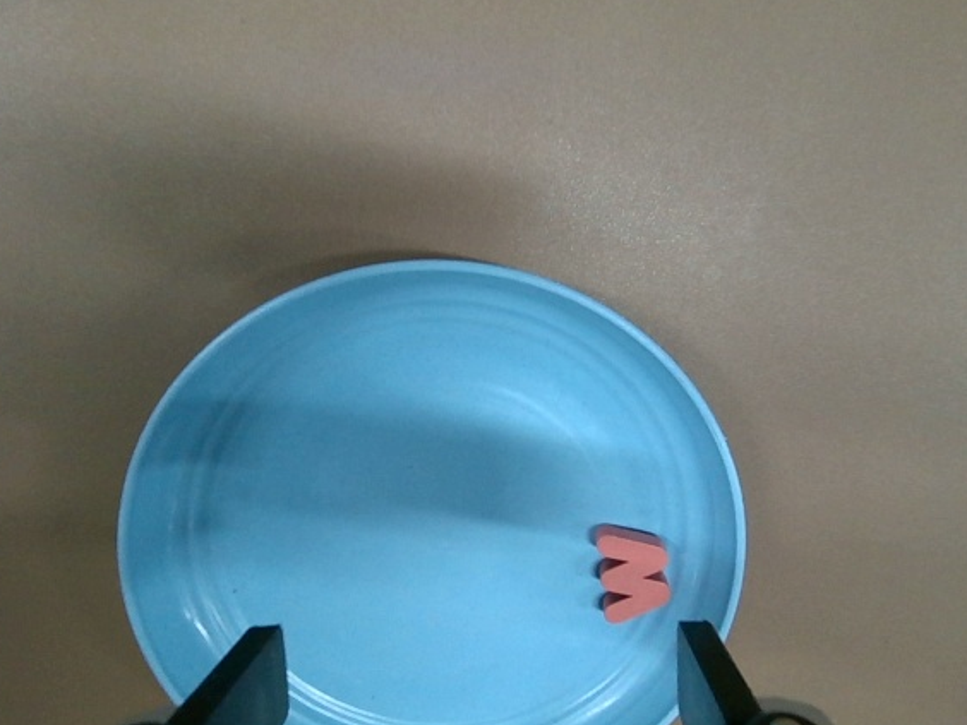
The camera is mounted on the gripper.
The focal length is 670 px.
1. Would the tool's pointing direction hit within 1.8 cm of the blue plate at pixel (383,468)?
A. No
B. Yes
A
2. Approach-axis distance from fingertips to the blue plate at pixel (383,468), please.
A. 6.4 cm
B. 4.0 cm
A
